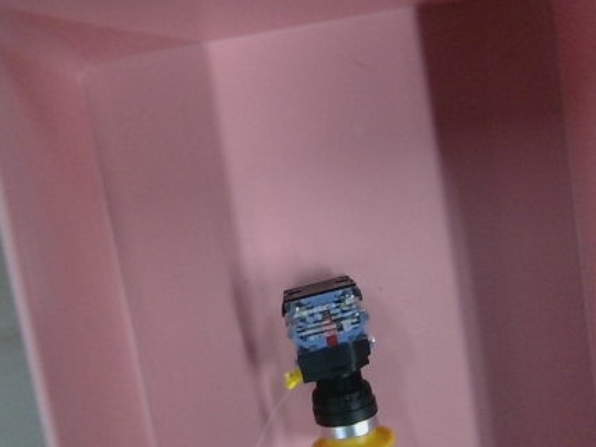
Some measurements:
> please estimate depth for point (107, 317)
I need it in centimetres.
That's 28.1 centimetres.
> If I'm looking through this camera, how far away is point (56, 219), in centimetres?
It's roughly 23.8 centimetres from the lens.
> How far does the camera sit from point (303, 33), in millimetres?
Approximately 294 millimetres.
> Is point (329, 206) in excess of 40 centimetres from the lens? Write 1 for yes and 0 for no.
0
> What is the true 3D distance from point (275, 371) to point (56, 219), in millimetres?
About 128 millimetres apart.
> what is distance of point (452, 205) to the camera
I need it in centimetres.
It's 30.5 centimetres away.
